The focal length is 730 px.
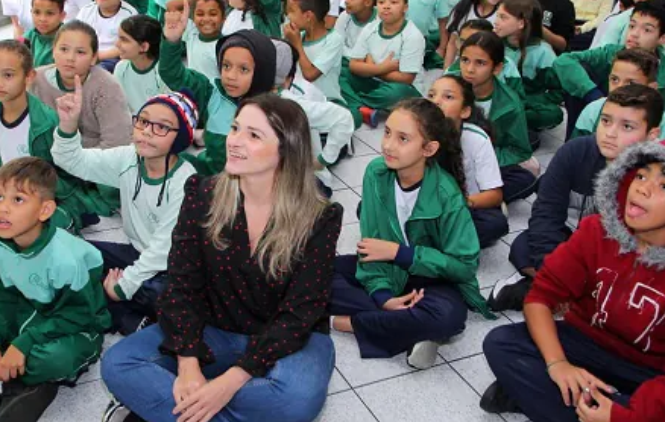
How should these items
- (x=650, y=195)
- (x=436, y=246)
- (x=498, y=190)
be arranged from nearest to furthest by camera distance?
(x=650, y=195)
(x=436, y=246)
(x=498, y=190)

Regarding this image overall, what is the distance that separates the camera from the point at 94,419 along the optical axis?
2179mm

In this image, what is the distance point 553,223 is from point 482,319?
444 millimetres

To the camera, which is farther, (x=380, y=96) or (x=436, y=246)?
(x=380, y=96)

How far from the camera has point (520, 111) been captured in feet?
11.4

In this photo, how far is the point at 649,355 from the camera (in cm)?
207

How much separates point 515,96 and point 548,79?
624 mm

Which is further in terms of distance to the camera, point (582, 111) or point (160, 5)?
point (160, 5)

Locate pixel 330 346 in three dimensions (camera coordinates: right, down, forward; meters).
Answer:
(-0.01, 0.38, 2.09)

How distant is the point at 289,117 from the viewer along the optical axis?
1921 mm

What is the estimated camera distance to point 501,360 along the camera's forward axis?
2.18 meters

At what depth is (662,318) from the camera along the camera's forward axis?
1987mm

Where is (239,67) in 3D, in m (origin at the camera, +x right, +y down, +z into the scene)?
(-0.39, -0.59, 3.00)

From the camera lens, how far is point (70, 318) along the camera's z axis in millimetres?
2193

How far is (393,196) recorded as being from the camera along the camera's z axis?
2.53 meters

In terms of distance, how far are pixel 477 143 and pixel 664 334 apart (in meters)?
1.16

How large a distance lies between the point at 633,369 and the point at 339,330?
933 millimetres

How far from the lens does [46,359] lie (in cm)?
212

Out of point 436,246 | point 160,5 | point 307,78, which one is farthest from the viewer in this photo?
point 160,5

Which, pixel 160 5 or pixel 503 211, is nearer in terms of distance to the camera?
pixel 503 211

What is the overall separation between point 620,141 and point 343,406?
1.33 meters

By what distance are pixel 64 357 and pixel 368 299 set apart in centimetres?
101

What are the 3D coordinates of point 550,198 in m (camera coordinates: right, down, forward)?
(0.81, -0.05, 2.81)
